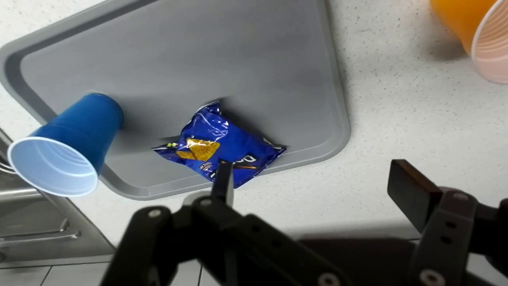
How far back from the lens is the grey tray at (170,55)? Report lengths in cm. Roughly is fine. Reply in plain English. Looking through the camera, the grey tray at (170,55) is about 35 centimetres away.
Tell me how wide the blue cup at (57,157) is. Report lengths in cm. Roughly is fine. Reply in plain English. From the image, the width of the blue cup at (57,157) is estimated at 9 centimetres.
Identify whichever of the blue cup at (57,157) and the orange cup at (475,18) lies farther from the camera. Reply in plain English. As for the blue cup at (57,157) and the orange cup at (475,18), the farther away is the blue cup.
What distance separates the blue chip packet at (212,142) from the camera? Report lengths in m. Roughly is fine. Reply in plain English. The blue chip packet at (212,142) has a depth from the camera of 0.38 metres.
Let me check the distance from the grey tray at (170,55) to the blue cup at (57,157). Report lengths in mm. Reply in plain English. A string stretched from the grey tray at (170,55) to the blue cup at (57,157) would measure 177 millimetres.
